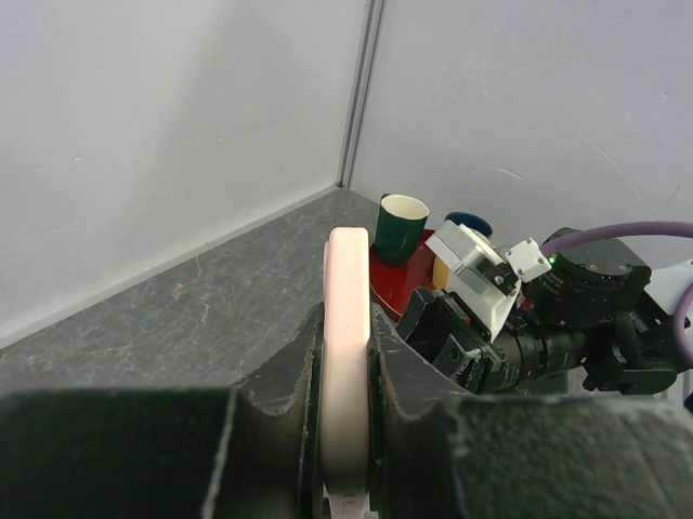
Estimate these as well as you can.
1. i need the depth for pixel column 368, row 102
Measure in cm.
93.0
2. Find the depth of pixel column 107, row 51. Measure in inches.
19.5
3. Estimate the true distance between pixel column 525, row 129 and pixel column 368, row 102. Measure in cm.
34.1
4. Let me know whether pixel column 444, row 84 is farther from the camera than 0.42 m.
Yes.
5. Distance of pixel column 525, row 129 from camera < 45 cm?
No.
